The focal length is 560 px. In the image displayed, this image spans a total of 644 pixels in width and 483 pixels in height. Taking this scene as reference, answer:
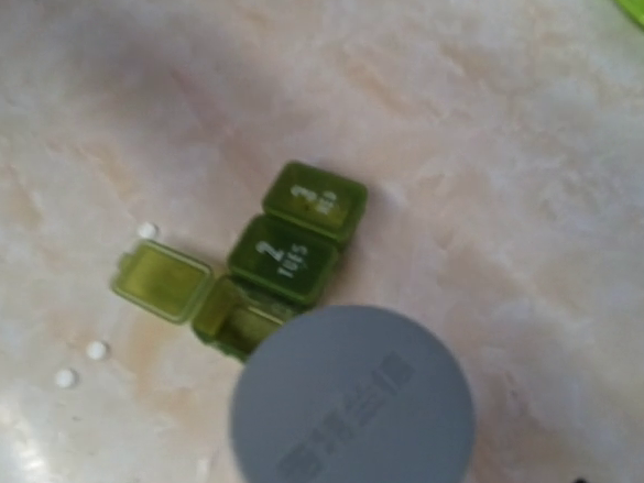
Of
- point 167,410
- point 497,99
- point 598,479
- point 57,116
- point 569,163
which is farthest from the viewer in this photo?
point 57,116

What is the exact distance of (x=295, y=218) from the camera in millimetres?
232

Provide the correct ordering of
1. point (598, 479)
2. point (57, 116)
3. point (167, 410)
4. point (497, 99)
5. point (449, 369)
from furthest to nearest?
1. point (57, 116)
2. point (497, 99)
3. point (167, 410)
4. point (598, 479)
5. point (449, 369)

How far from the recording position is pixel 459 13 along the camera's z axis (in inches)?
12.67

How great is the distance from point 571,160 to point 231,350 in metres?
0.19

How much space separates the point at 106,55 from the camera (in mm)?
331

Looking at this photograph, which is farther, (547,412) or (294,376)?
(547,412)

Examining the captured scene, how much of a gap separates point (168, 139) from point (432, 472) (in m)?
0.24

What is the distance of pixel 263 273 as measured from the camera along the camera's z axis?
221 mm

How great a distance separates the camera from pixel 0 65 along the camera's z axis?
340mm

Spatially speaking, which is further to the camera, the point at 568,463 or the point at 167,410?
the point at 167,410

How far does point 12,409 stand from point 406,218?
0.20 m

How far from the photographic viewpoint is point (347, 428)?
4.35 inches

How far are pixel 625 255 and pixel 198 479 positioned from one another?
0.682 ft

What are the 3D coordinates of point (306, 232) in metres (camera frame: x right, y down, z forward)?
(-0.006, -0.004, 0.229)

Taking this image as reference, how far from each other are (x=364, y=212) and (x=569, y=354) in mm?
110

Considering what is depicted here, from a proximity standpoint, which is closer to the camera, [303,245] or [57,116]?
[303,245]

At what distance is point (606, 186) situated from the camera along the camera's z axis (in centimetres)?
25.6

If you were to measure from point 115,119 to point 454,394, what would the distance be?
0.851ft

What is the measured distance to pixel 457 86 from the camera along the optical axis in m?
0.29

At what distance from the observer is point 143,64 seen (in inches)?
12.70

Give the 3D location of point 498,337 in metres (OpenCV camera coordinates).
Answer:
(0.073, 0.040, 0.227)

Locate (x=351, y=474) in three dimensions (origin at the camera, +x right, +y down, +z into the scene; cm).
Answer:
(0.6, 4.6, 10.6)
